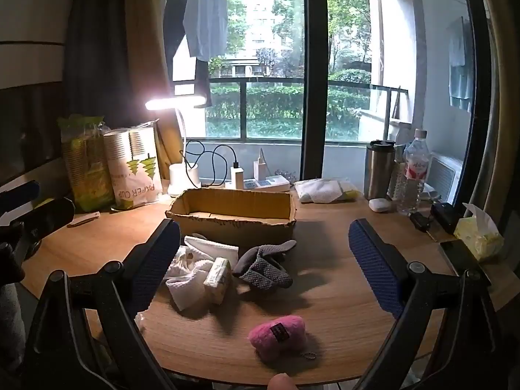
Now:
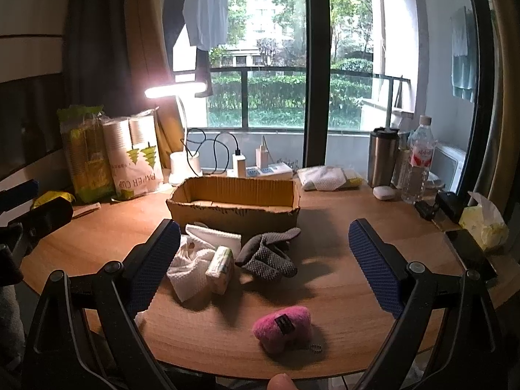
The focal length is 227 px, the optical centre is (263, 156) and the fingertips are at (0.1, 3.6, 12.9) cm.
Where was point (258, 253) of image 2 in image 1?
[255, 264]
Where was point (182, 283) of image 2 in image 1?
[181, 292]
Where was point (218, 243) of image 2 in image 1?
[216, 254]
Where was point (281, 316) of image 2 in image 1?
[276, 324]
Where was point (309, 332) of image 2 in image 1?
[303, 340]
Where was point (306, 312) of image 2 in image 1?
[300, 321]
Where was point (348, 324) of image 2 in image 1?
[341, 333]
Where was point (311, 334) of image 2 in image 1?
[306, 342]
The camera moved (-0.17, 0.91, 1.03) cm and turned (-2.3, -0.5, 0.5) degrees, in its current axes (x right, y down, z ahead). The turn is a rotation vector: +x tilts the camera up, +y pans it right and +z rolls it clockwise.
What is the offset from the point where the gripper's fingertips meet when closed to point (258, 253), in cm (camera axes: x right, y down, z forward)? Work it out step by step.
Same point in image 1: (255, 264)
Lens distortion: small
Without the rotation = (255, 264) rotated by (2.3, 0.5, -0.5) degrees = (258, 253)
Disparity in x = 258 - 258 = 0 px, too small to triangulate
Estimated depth ≈ 32.1 cm
Right of the camera ≈ -0.8 cm
Down from the camera ≈ 14.8 cm
Offset = (right, down, depth) - fingertips = (-0.8, 14.8, 32.1) - (0.1, 3.6, 12.9) = (-0.9, 11.2, 19.2) cm
Is that point where the fingertips would close? no
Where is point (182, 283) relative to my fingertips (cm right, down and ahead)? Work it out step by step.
Same point in image 1: (181, 292)
Lens distortion: too large to triangulate
Estimated depth ≈ 27.9 cm
Right of the camera ≈ -11.9 cm
Down from the camera ≈ 18.6 cm
Offset = (right, down, depth) - fingertips = (-11.9, 18.6, 27.9) - (0.1, 3.6, 12.9) = (-12.0, 15.0, 15.0) cm
Is that point where the fingertips would close? no
